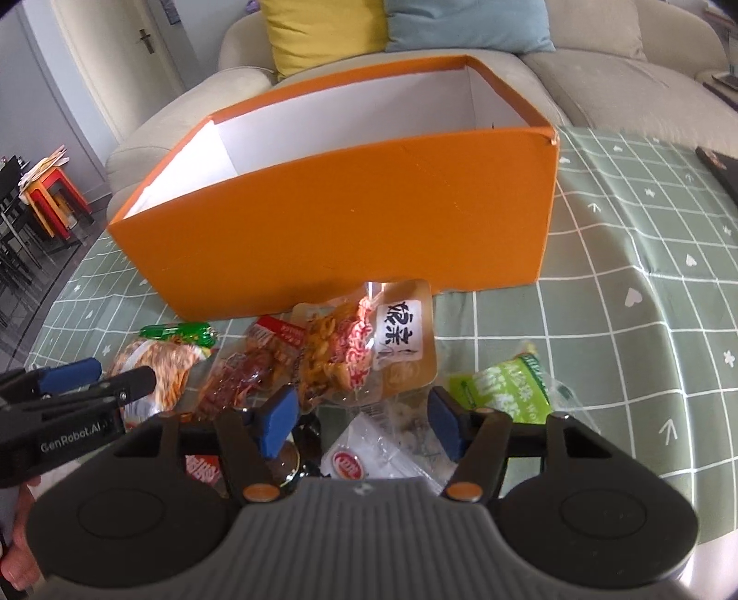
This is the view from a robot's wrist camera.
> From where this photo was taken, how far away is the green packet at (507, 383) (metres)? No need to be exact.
0.14 m or so.
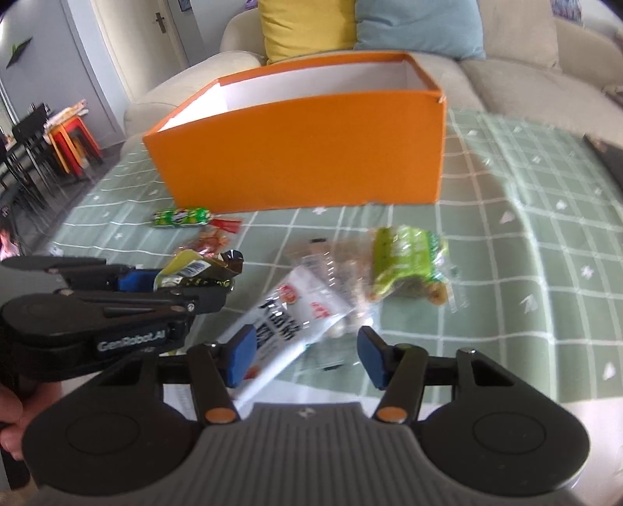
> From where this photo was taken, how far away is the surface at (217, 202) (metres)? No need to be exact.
0.31 m or so.
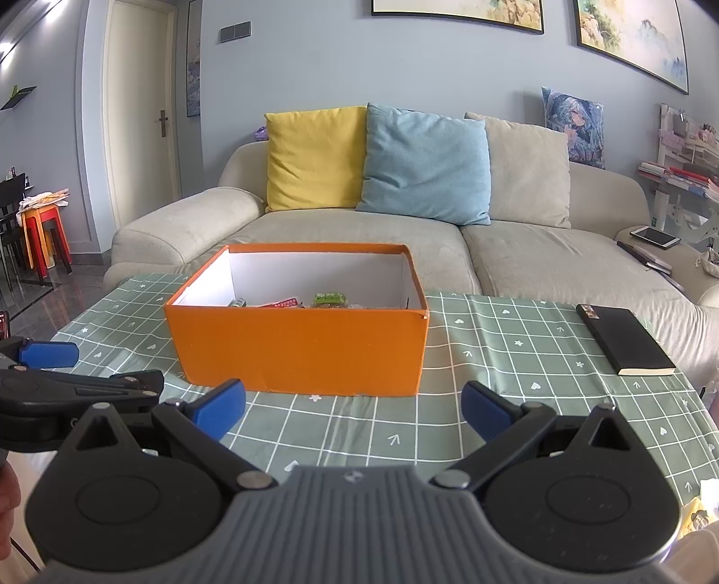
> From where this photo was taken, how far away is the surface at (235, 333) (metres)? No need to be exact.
0.34 m or so.
